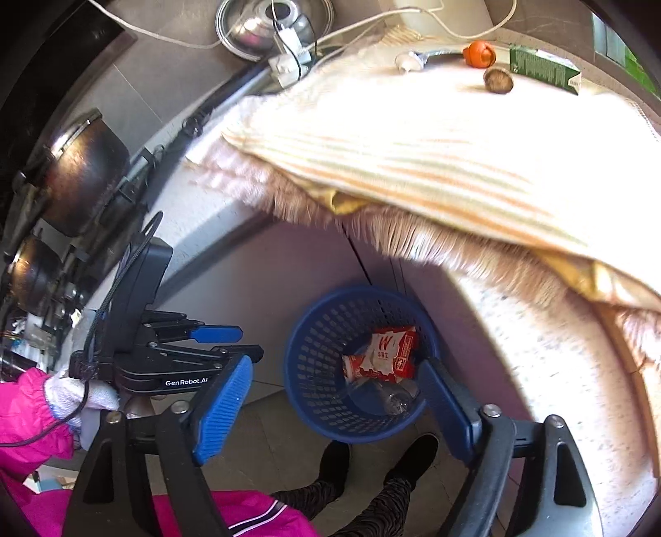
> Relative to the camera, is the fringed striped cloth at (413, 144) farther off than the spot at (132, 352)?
yes
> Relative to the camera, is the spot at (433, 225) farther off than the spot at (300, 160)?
no
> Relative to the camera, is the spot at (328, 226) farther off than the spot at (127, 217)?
no
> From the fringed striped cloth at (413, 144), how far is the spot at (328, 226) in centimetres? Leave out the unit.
9.9
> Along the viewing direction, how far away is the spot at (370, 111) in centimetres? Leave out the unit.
19.9
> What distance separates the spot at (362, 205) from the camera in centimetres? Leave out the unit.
17.4
